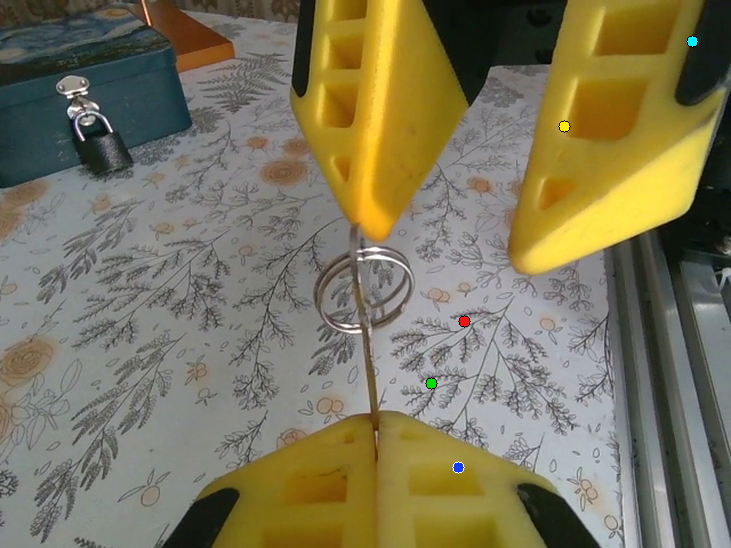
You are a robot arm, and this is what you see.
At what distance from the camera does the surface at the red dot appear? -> 26.7 centimetres
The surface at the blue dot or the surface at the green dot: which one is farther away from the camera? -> the surface at the green dot
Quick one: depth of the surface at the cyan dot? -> 6.6 centimetres
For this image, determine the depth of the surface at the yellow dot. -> 7.6 centimetres
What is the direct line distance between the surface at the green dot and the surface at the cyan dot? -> 19.6 centimetres
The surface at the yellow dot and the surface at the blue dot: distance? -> 6.0 centimetres
